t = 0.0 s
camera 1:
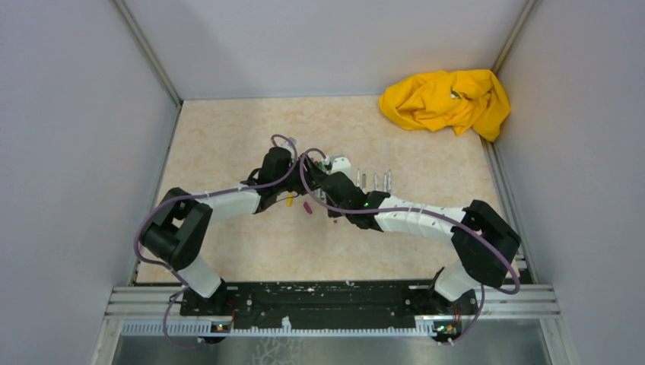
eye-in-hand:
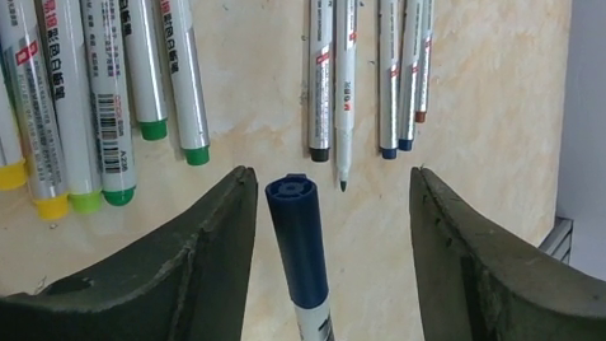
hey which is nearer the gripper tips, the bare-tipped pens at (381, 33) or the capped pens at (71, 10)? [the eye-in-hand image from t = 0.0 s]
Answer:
The capped pens is closer.
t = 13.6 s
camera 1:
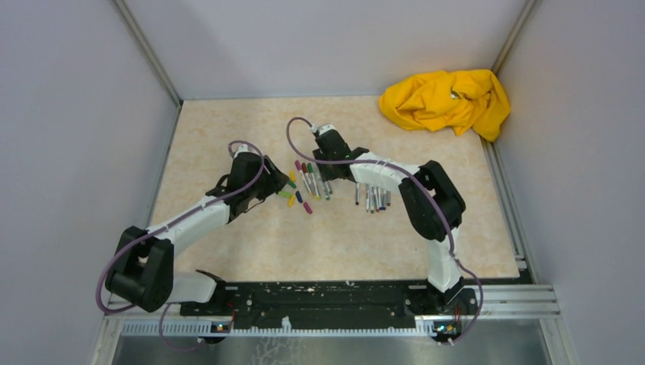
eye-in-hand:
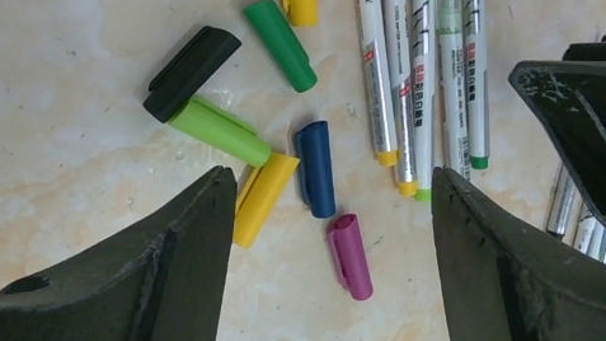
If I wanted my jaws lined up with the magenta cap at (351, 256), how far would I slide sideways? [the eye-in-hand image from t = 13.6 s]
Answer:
It comes to 0.3 in to the right.
